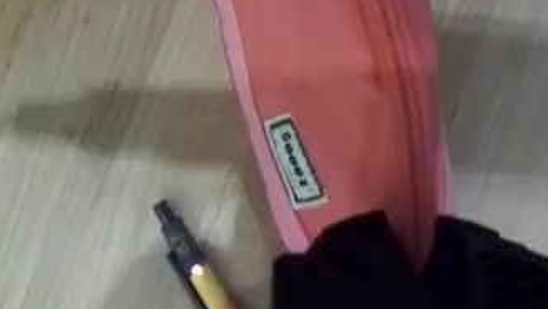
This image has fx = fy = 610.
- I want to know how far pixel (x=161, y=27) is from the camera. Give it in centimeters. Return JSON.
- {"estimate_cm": 27.3}
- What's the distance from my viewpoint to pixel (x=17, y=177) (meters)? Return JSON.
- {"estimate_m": 0.263}
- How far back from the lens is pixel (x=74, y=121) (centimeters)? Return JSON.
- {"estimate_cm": 26.7}
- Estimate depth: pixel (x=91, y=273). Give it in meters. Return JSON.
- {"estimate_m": 0.264}
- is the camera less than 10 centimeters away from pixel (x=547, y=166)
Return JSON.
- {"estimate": false}
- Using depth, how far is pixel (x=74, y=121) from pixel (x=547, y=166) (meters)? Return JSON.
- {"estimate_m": 0.217}
